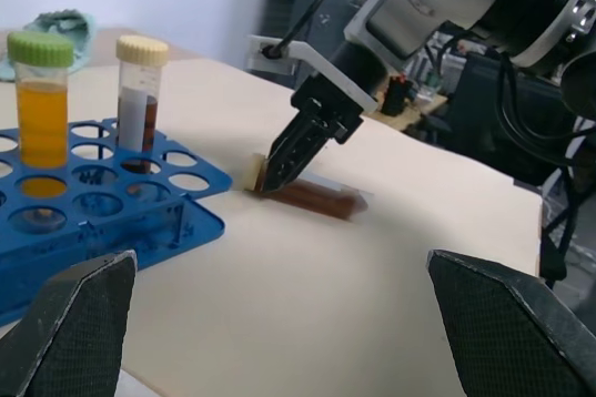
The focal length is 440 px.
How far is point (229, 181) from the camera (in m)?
0.307
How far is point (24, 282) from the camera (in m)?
0.214
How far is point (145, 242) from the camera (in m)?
0.279
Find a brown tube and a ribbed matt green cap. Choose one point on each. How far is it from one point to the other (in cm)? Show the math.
Brown tube: pixel (339, 201), depth ≈ 38.4 cm
Ribbed matt green cap: pixel (40, 49), depth ≈ 23.0 cm
Offset in the image plane ≈ 20.4 cm
Depth offset = 38.4 - 23.0 = 15.4 cm
Total distance = √(offset in the image plane² + depth offset²) = √(20.4² + 15.4²) = 25.6 cm
